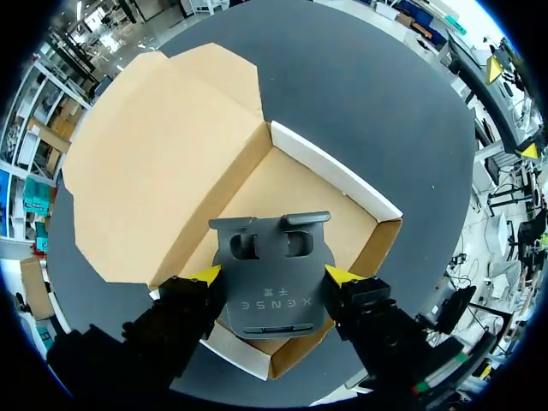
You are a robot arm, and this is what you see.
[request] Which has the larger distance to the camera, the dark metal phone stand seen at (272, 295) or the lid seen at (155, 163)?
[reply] The lid sits farther back.
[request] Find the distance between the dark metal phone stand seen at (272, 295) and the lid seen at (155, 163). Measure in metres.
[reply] It's about 0.128 metres.
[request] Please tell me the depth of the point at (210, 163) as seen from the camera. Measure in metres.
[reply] Approximately 0.132 metres.
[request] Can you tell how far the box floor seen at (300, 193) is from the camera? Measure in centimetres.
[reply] About 17.0 centimetres from the camera.
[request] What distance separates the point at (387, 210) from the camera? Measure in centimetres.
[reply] About 12.9 centimetres.
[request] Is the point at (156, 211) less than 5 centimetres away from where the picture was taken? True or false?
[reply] false
